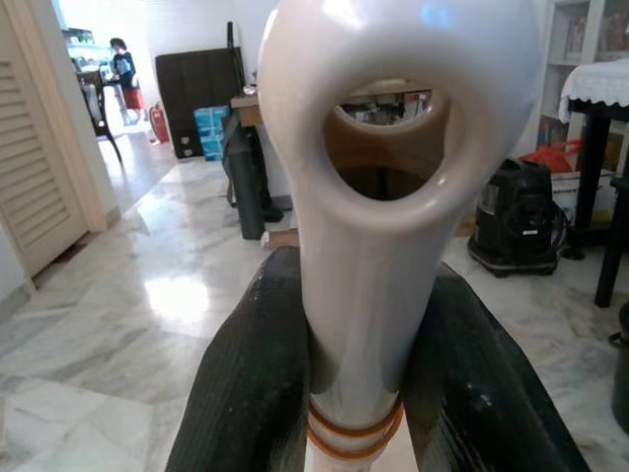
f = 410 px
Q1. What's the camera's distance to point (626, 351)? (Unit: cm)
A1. 86.0

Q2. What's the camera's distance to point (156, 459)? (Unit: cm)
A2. 96.0

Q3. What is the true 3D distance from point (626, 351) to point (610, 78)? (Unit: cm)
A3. 82.2

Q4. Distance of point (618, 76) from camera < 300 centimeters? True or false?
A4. true

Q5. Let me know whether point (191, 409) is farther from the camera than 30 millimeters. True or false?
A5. true

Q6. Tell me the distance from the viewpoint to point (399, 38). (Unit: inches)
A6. 2.0

